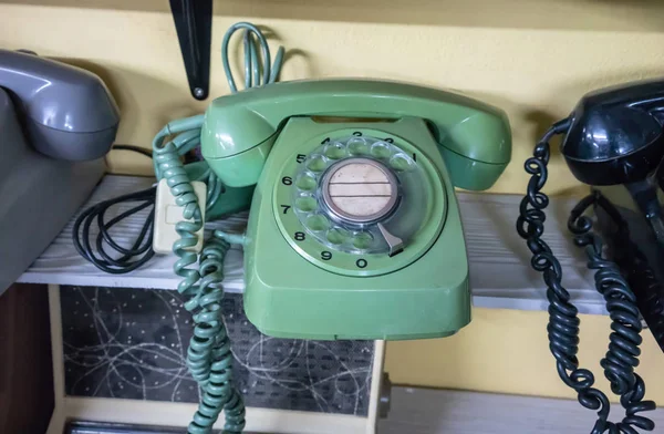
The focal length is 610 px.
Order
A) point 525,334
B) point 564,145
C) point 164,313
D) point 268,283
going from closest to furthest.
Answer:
point 268,283 < point 564,145 < point 164,313 < point 525,334

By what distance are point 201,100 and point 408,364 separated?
1.83ft

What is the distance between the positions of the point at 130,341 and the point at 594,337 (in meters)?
0.70

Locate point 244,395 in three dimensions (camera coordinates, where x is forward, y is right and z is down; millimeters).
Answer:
(859, -124, 251)

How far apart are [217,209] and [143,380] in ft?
1.09

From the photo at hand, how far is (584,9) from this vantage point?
2.27 ft

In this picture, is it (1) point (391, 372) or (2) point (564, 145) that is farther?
(1) point (391, 372)

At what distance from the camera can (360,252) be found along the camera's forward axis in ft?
1.69

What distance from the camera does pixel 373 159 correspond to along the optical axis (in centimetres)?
55

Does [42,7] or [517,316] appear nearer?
[42,7]

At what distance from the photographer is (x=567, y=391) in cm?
102

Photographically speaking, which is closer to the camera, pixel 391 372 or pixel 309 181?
pixel 309 181

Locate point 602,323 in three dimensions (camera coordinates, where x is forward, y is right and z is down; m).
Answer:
(0.94, 0.41, 0.16)

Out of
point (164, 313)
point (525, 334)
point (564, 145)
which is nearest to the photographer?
point (564, 145)

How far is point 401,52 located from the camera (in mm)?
685

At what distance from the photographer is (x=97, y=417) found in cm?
85

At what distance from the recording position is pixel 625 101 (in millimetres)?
583

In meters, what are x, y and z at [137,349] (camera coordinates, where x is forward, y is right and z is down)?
(0.83, -0.26, 0.18)

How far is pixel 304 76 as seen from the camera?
712 mm

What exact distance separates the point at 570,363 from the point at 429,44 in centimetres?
36

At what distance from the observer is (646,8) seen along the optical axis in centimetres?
69

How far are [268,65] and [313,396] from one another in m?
0.46

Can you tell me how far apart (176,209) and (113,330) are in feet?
0.97
